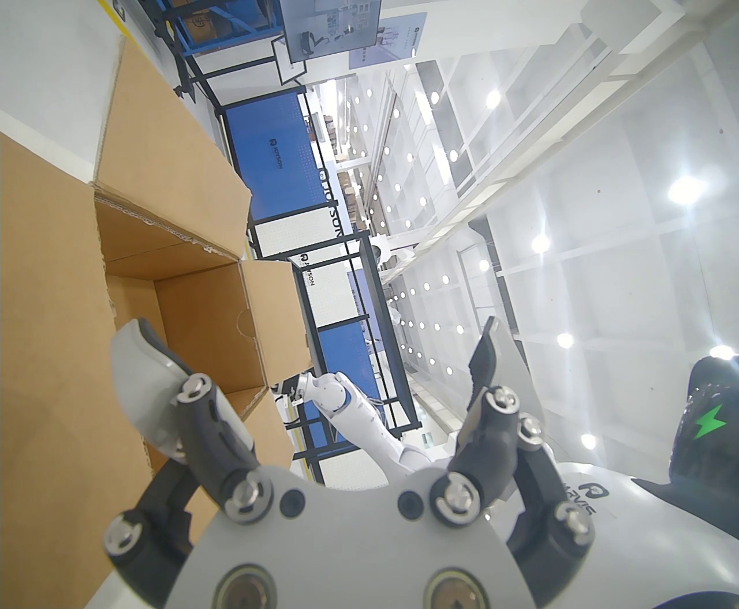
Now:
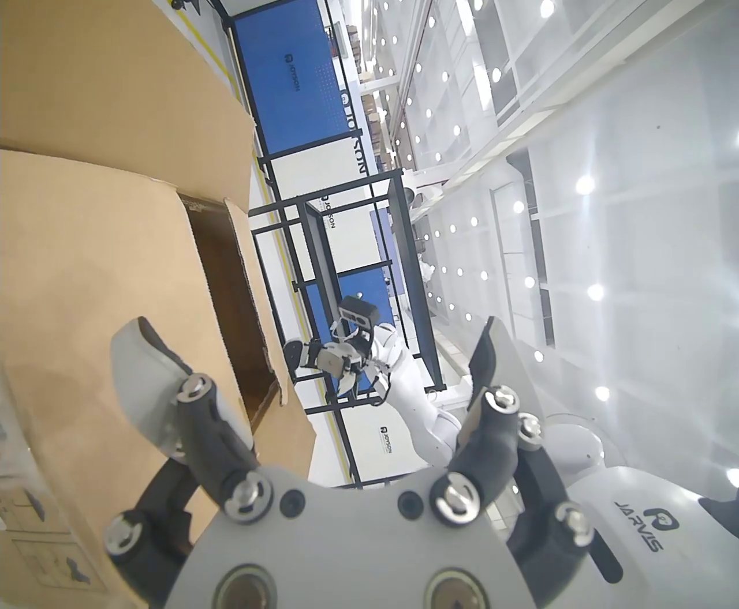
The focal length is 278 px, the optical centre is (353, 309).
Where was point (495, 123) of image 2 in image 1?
[455, 195]
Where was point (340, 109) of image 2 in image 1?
[318, 184]
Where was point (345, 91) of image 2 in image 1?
[322, 169]
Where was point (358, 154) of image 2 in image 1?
[335, 222]
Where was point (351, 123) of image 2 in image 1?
[328, 195]
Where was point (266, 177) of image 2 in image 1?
[249, 240]
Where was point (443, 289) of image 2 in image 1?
[422, 344]
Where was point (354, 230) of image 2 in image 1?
[333, 288]
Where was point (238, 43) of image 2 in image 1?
[228, 128]
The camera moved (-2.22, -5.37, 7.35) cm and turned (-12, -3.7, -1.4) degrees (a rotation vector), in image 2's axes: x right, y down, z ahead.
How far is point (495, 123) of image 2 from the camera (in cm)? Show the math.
Same point in image 1: (455, 195)
Lens distortion: too large to triangulate
Estimated depth ≈ 415.6 cm
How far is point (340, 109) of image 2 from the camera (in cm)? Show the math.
Same point in image 1: (318, 184)
Lens distortion: small
With the camera's turn undone = (318, 184) rotated by (12, 3.7, 1.4) degrees = (337, 106)
Shift in x = 337 − 340 = -3 px, too small to triangulate
Estimated depth ≈ 275.0 cm
